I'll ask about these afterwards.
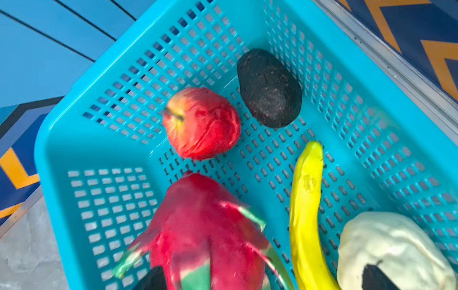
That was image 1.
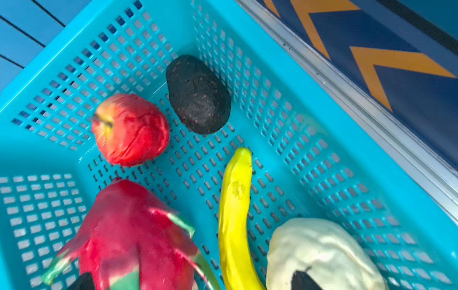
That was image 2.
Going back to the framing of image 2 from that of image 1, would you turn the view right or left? Right
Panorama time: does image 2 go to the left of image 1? No
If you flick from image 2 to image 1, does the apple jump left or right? Right
